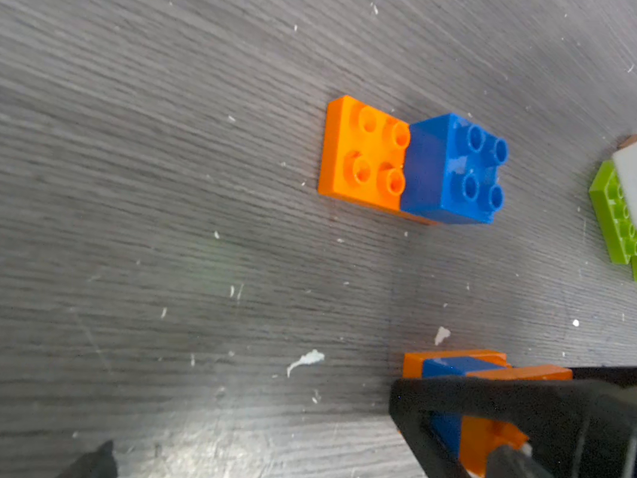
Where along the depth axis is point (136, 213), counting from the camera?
10.6 cm

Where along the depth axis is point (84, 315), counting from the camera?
9.8 cm

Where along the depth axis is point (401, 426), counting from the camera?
15.8 cm

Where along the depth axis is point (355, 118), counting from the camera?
14.2 cm

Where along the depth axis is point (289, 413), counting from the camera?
13.7 cm

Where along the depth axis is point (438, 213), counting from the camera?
15.4 cm

